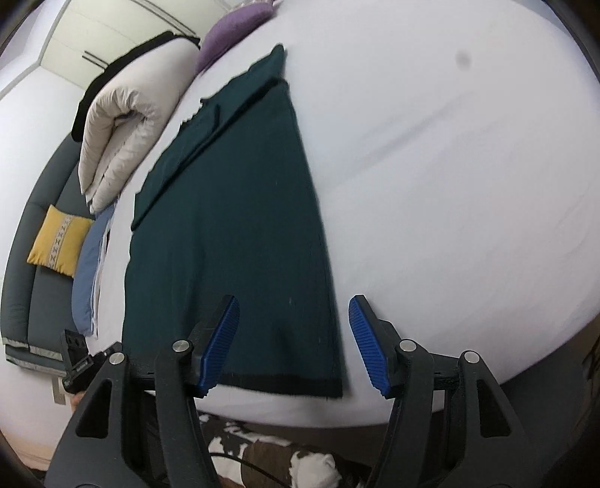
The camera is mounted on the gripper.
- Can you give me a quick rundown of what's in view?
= A dark green garment is laid out on a large white surface that looks like a bed, with two black gripper fingers with blue pads in the foreground. A rolled cream duvet and a purple cushion sit at the far edge. Off to the left there's a dark grey seat with yellow and blue cushions.
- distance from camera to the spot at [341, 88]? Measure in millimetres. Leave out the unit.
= 226
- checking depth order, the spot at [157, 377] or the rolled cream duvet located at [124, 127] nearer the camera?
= spot at [157, 377]
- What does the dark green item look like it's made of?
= It looks like soft woven or knitted fabric.
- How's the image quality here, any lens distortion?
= Yes, it's a wide-angle view with obvious curved distortion, but the main items are clear enough to make out.
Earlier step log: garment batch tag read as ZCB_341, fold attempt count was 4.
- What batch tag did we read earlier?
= The batch tag was ZCB_341.
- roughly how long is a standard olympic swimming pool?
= It's 50 metres long.
